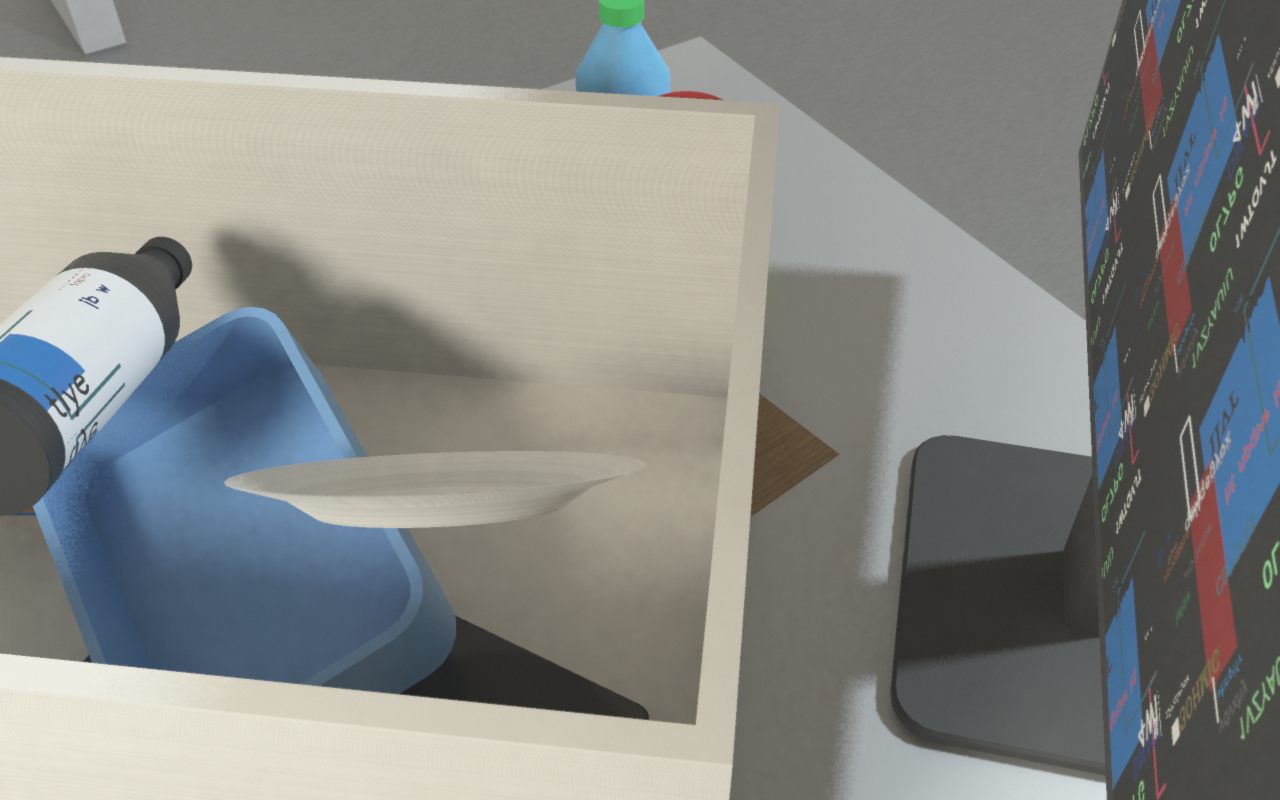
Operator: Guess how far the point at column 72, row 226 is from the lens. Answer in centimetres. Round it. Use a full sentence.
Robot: From where the picture was taken, the point at column 72, row 226 is about 79 centimetres away.
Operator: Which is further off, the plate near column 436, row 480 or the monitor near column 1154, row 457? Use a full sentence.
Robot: Of the two, the plate near column 436, row 480 and the monitor near column 1154, row 457, the farther is the plate.
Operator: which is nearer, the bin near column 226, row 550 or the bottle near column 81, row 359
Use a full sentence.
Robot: Of the two, the bin near column 226, row 550 and the bottle near column 81, row 359, the one nearest the camera is the bottle.
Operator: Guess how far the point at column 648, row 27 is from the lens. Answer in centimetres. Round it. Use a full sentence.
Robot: The distance between the lens and the point at column 648, row 27 is 262 centimetres.
